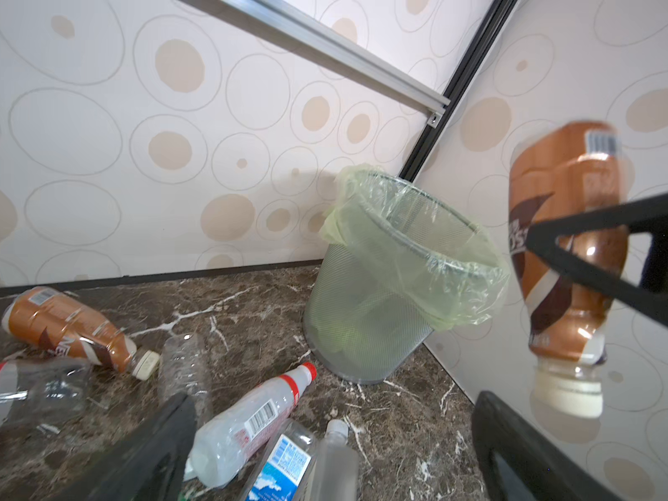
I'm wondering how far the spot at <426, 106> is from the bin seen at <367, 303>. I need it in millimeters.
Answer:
433
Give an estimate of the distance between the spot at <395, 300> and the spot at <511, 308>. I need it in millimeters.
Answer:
351
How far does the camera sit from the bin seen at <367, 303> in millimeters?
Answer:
422
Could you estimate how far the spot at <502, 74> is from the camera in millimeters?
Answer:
586
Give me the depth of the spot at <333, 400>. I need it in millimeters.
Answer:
461
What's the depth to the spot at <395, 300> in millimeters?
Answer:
396
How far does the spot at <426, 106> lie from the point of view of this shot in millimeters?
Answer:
603
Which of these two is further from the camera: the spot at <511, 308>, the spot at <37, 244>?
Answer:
spot at <511, 308>
